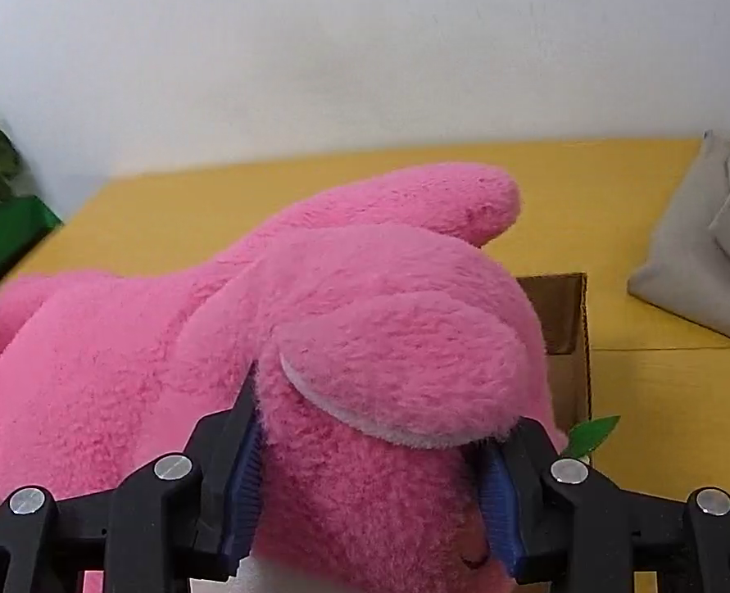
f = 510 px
1. For this image, determine the depth of the spot at pixel (196, 368). In cm, please. Just the number.
12.5
2. Quick check: how far is the spot at pixel (226, 174) from the spot at pixel (278, 3) (cm)? Just the number.
32.1
3. Is it the spot at pixel (575, 345) or the spot at pixel (278, 3) that's farther from the camera?
spot at pixel (278, 3)
4. In terms of depth, which comes first from the camera: the spot at pixel (482, 459) or the spot at pixel (226, 174)?
spot at pixel (482, 459)
